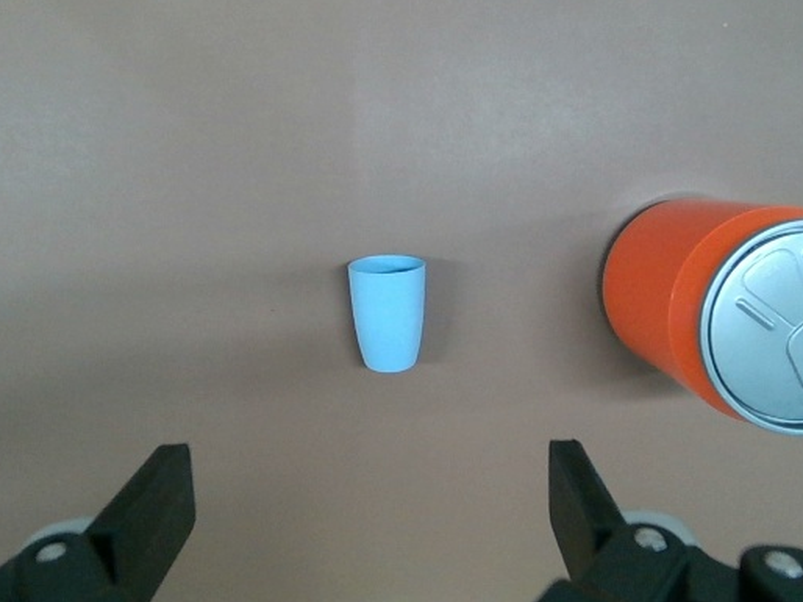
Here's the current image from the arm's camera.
Prompt: After an up-down flip of the picture, where would the light-blue cup at (385, 282) sit relative to the orange can at (767, 305): right or left?
Response: left

Prompt: If the orange can at (767, 305) and the light-blue cup at (385, 282) exchange spots in this image, where does the orange can at (767, 305) sit relative to the light-blue cup at (385, 282), left or right?
Response: left

